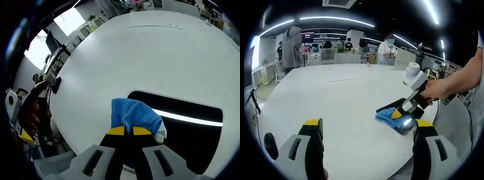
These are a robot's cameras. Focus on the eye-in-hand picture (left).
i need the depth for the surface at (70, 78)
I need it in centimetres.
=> 29.9
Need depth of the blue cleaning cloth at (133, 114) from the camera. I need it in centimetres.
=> 11.1
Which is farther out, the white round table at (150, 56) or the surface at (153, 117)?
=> white round table at (150, 56)
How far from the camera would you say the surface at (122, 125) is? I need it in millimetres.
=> 110
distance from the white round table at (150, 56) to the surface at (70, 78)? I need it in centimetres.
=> 33.6
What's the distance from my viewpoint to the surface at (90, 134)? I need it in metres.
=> 0.155
